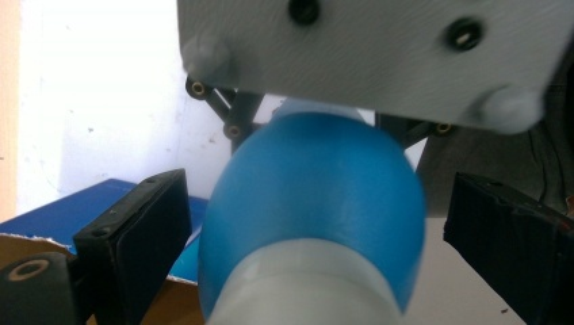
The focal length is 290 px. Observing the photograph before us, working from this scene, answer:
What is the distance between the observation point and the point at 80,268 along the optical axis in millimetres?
71

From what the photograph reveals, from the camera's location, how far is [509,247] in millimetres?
84

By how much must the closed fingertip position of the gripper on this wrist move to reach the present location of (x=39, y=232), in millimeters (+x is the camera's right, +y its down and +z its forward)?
(-215, 50, 129)

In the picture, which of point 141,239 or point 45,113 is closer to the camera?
point 141,239

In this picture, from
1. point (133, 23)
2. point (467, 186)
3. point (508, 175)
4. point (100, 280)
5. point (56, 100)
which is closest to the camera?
point (100, 280)

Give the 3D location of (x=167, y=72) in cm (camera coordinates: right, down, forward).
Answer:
(-14.5, -10.9, 35.2)

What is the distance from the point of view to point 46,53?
1.152ft

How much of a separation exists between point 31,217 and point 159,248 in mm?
250

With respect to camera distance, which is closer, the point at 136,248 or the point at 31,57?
the point at 136,248

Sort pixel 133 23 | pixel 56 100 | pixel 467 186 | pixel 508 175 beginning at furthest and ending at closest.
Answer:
1. pixel 508 175
2. pixel 56 100
3. pixel 133 23
4. pixel 467 186

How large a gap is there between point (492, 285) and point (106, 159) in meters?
0.419

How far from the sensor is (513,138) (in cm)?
42.9

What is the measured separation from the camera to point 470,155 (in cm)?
45.1

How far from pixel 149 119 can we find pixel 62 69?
0.118 m

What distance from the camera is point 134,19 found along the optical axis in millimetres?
339

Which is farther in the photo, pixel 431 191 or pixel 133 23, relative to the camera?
pixel 431 191

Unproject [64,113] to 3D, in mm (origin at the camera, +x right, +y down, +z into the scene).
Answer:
(-282, -63, 368)

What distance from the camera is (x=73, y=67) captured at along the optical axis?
354 millimetres

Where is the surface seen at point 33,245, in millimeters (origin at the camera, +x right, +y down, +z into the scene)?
(-248, 81, 284)

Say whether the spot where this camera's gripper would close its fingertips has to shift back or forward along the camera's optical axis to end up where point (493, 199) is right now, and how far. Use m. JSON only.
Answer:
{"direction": "back", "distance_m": 0.024}

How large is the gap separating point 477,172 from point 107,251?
19.86 inches

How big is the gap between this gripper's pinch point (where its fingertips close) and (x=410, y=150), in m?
0.293

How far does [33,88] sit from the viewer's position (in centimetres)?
36.2

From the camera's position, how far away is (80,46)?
13.71 inches

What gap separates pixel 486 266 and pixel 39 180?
496 mm

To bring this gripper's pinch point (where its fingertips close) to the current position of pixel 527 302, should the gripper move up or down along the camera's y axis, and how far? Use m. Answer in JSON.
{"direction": "down", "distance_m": 0.030}

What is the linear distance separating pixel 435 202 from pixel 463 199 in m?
0.411
